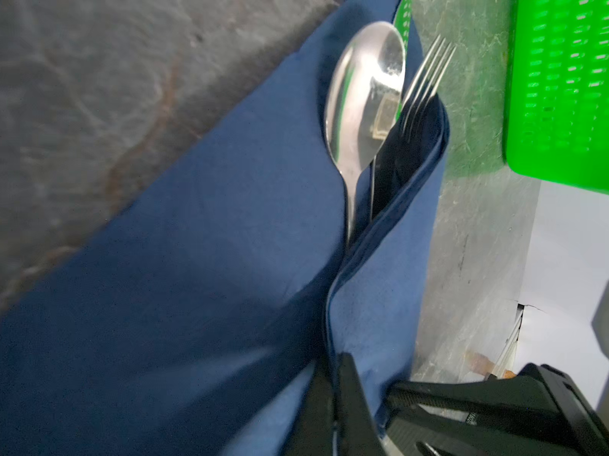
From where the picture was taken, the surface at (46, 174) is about 0.05 m away.
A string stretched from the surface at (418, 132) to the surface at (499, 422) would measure 0.14 m.
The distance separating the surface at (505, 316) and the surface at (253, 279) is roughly 0.49 m.
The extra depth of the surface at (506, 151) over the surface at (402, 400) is 0.11 m.
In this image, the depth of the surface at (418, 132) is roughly 0.12 m.
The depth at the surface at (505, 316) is 0.40 m.
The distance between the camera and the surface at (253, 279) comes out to 0.08 m.
